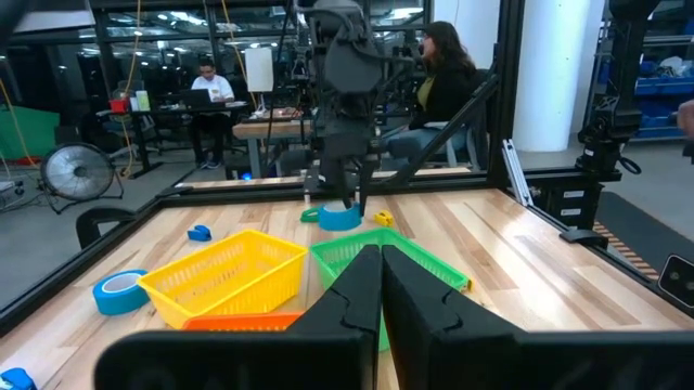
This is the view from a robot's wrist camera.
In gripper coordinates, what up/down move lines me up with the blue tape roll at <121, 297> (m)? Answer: 0.187 m down.
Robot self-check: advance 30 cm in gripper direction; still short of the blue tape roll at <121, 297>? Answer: No.
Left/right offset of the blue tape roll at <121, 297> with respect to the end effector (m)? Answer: 0.271 m to the left.
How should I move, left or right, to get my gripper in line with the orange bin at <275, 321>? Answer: Left.
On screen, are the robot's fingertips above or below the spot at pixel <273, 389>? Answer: Above.
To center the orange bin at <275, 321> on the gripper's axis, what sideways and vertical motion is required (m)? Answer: 0.073 m to the left; 0.143 m down.
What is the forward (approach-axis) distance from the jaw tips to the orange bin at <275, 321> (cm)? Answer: 14.6 cm.
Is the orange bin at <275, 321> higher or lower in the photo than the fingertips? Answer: Lower.
